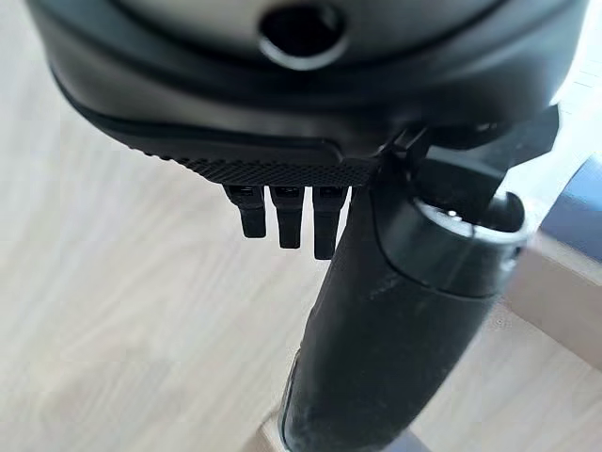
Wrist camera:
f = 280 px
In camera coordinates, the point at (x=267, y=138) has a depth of 5.5 cm.
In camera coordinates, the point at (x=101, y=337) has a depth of 22.9 cm.
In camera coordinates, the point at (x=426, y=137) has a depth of 5.7 cm.
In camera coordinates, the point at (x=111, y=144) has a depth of 17.7 cm.
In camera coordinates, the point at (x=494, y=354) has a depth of 53.1 cm.
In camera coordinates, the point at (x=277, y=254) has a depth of 28.1 cm.
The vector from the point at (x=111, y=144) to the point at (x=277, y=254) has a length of 15.7 cm.
